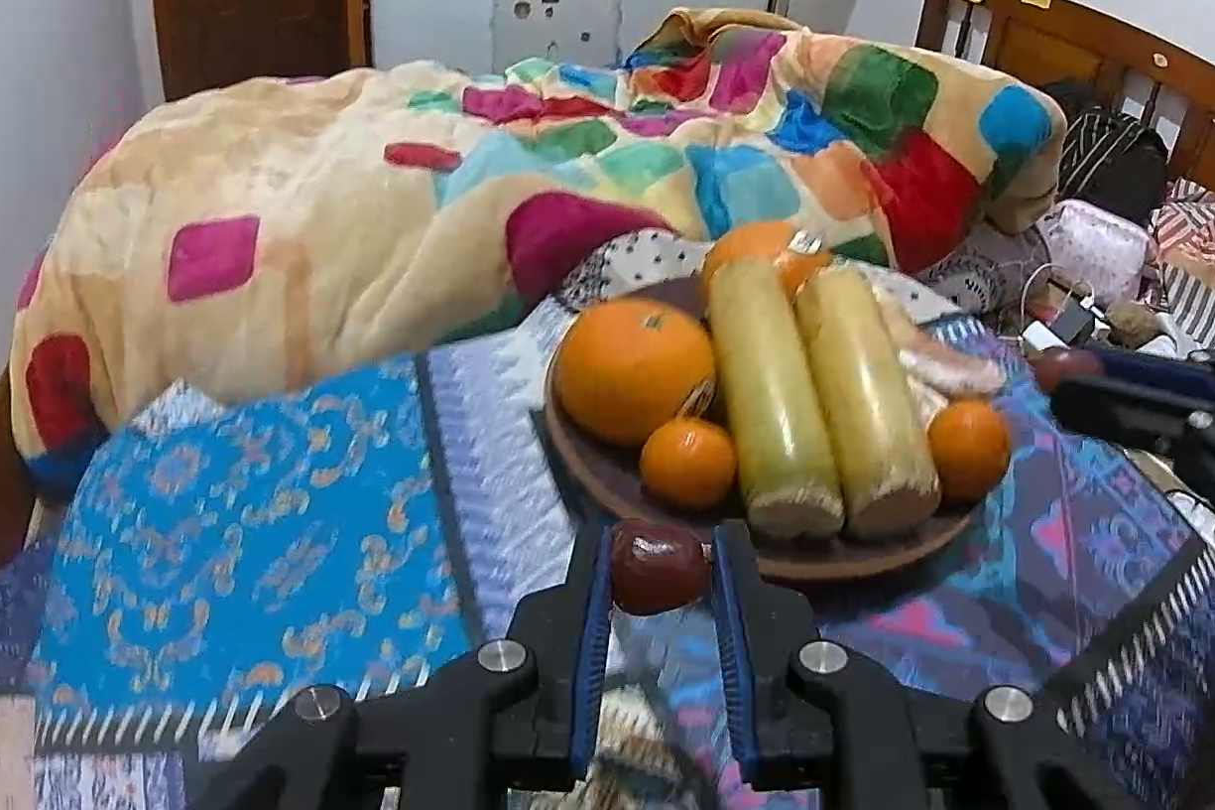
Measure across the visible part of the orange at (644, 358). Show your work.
Real size ≈ 6.2 cm
Endpoints: (561, 407), (702, 326)
Apparent size = √((702 - 561)² + (407 - 326)²) = 163 px
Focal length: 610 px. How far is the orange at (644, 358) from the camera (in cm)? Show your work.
Depth = focal length × real size / apparent size = 610 × 6.2 / 163 = 23.2 cm
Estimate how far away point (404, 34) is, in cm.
158.2
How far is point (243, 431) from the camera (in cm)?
23.3
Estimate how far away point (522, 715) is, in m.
0.071
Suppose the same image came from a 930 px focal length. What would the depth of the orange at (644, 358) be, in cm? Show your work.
Depth = focal length × real size / apparent size = 930 × 6.2 / 163 = 35.4 cm
